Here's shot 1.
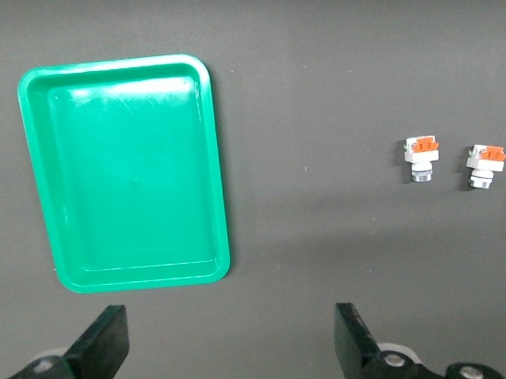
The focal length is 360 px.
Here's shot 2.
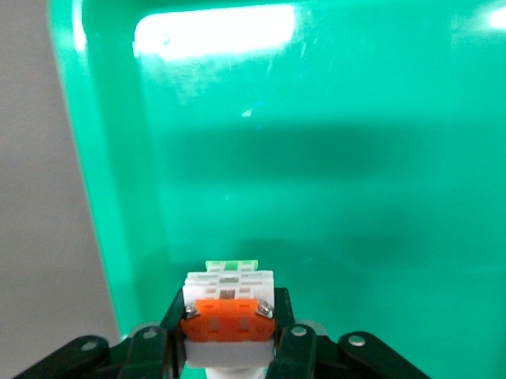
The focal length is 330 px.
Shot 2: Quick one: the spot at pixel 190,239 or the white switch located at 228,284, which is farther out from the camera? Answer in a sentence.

Ranking the white switch located at 228,284 and the spot at pixel 190,239 by depth, the farther comes out as the spot at pixel 190,239.

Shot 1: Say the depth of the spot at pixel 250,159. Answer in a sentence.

The depth at the spot at pixel 250,159 is 53.2 cm.

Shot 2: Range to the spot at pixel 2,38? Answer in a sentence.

The estimated depth of the spot at pixel 2,38 from the camera is 17.1 cm.

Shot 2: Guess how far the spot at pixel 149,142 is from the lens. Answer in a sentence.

The image puts the spot at pixel 149,142 at a depth of 17.9 cm.

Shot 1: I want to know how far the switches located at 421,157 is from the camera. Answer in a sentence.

The switches located at 421,157 lie at roughly 50.0 cm from the camera.

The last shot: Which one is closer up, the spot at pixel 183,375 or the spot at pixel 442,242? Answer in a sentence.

Comparing the spot at pixel 183,375 and the spot at pixel 442,242, the smaller distance from the camera belongs to the spot at pixel 442,242.

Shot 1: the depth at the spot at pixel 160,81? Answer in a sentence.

The z-distance from the camera to the spot at pixel 160,81 is 50.8 cm.

